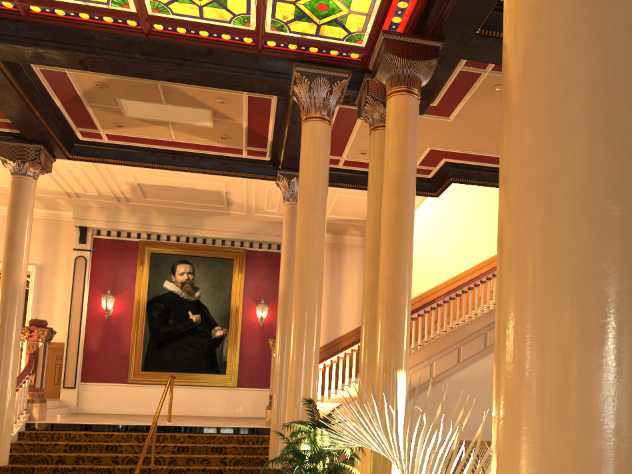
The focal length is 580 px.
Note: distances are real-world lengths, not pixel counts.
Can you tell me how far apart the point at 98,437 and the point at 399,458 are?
9.45m

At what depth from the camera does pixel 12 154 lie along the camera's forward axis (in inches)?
381

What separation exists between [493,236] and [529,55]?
1561cm

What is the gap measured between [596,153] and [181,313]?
13931 mm

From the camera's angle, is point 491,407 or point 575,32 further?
point 491,407

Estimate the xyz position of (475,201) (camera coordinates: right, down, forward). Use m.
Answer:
(4.40, -0.98, 16.25)

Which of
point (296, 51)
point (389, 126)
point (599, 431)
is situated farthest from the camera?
point (296, 51)

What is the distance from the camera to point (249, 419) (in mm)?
12914

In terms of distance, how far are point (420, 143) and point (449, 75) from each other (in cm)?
205

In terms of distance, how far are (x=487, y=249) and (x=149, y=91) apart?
10406 mm

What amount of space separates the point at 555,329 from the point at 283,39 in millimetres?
6627

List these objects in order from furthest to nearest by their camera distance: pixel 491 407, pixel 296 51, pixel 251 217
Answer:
pixel 251 217 → pixel 491 407 → pixel 296 51

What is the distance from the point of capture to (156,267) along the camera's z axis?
47.5ft

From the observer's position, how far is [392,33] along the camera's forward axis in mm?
6340

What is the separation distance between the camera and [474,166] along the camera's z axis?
10209mm

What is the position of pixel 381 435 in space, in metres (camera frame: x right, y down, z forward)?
(0.17, 0.50, 1.41)

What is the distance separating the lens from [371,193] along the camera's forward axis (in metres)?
7.03

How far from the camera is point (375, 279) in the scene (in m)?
6.70

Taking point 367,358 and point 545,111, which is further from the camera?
point 367,358

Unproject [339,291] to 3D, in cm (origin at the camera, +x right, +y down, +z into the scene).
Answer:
(61, 140, 1515)

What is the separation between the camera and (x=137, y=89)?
8.55 m

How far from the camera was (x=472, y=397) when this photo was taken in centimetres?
1107

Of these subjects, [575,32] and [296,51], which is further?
[296,51]
